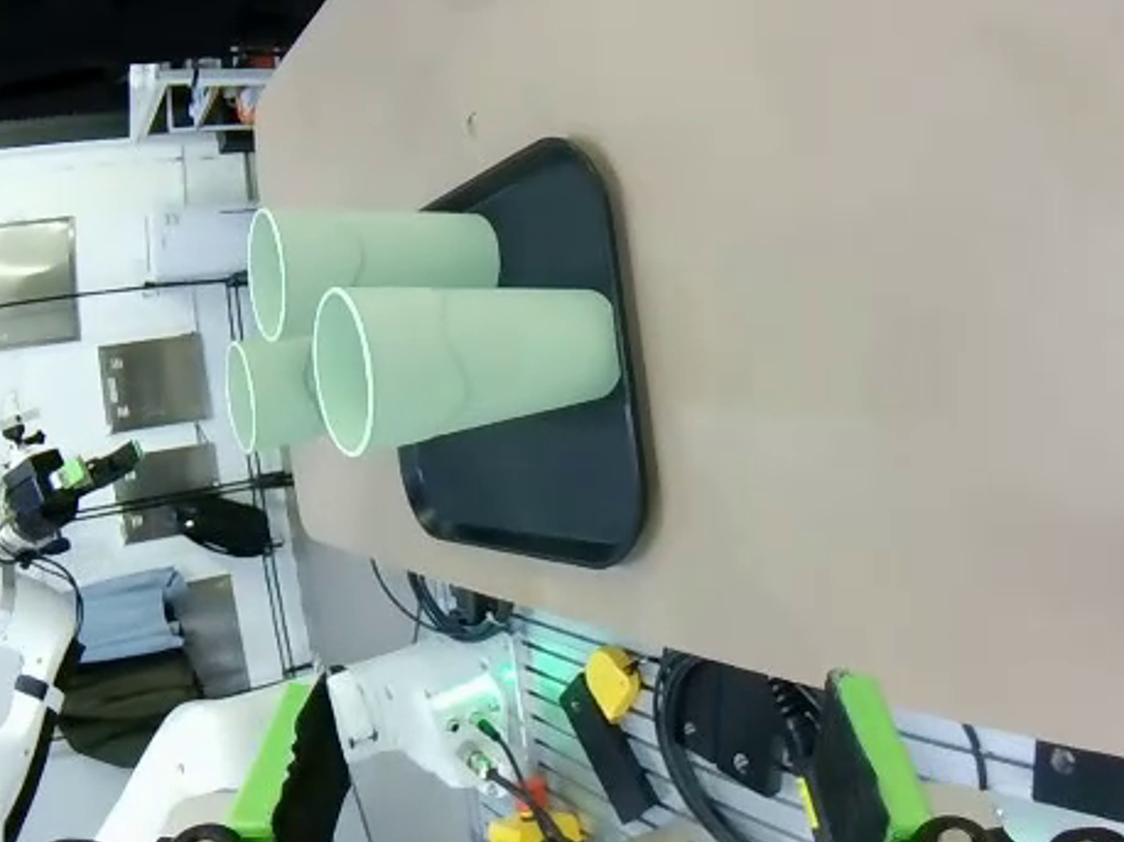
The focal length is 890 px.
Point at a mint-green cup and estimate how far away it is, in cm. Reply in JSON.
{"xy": [418, 362], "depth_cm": 42.2}
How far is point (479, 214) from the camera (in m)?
0.61
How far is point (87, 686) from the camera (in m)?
3.54
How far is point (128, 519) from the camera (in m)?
3.93
